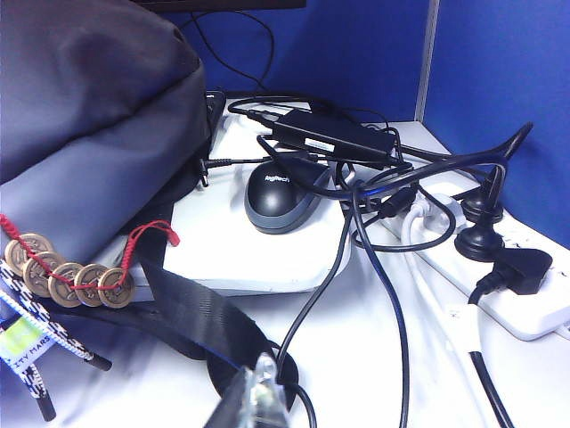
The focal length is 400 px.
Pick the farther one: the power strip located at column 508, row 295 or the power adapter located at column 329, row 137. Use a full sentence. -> In this photo, of the power strip located at column 508, row 295 and the power adapter located at column 329, row 137, the more distant one is the power adapter.
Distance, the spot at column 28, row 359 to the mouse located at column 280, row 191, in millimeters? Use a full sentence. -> The spot at column 28, row 359 and the mouse located at column 280, row 191 are 184mm apart.
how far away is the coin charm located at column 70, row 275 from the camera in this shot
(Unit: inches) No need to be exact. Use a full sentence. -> From the viewpoint of this photo, the coin charm located at column 70, row 275 is 9in away.
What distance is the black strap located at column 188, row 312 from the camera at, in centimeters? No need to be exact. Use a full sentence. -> The depth of the black strap located at column 188, row 312 is 21cm.
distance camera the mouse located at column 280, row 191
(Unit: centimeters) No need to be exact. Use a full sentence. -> Relative to the camera, the mouse located at column 280, row 191 sits at a depth of 30cm.
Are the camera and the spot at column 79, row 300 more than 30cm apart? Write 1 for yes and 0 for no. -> 0
